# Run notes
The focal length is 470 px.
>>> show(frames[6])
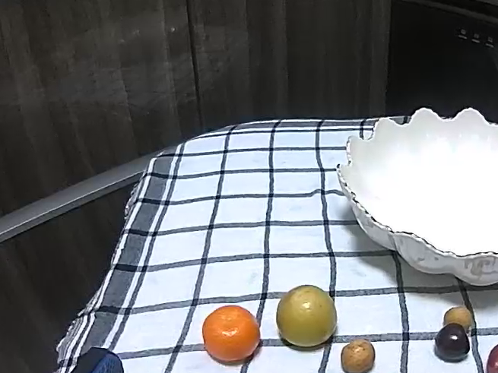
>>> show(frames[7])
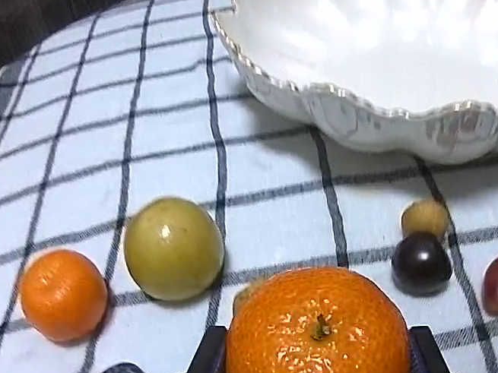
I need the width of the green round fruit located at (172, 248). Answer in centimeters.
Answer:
4.7 cm
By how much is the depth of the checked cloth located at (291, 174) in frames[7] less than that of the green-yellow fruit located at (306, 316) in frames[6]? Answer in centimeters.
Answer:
7.2 cm
